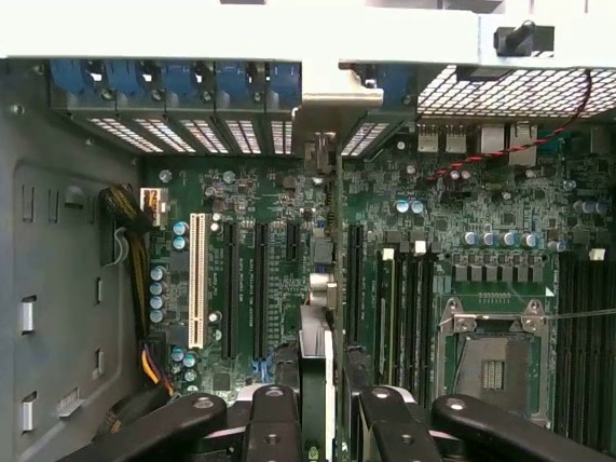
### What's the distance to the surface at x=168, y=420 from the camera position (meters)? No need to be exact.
0.09m

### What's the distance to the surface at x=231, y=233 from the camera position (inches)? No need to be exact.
11in

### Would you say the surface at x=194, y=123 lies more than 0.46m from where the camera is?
No

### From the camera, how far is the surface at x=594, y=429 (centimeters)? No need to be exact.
29cm

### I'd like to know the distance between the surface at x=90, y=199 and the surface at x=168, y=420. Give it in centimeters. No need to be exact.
15cm

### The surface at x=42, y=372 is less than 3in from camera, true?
No

